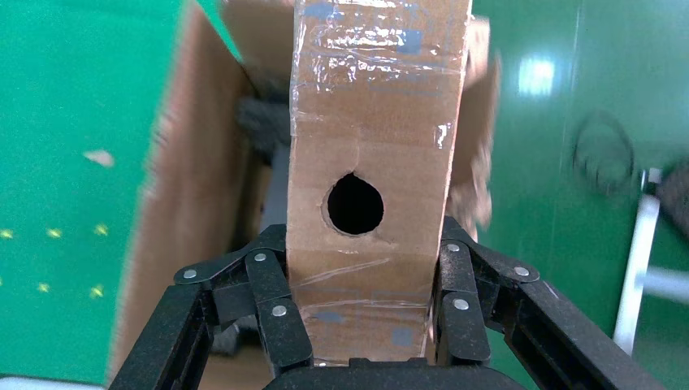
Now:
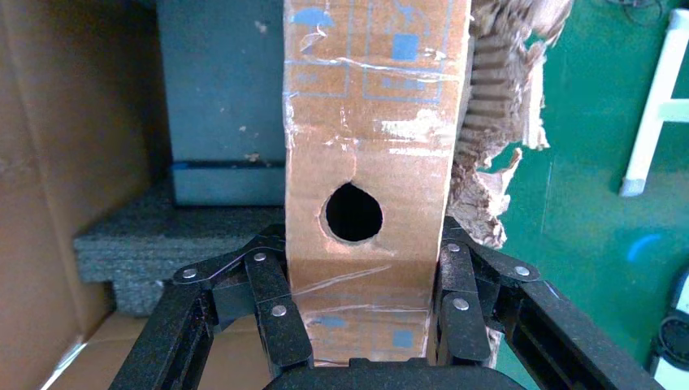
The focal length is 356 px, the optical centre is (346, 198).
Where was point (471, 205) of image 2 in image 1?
hidden
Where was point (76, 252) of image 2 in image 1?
hidden
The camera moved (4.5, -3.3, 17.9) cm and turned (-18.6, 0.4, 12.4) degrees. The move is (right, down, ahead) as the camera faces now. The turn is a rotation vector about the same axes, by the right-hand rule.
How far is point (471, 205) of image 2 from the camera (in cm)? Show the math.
In image 1: hidden, so can't triangulate
Depth ~ 19.4 cm
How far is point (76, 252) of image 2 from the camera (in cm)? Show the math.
In image 1: hidden, so can't triangulate
Depth ~ 30.3 cm
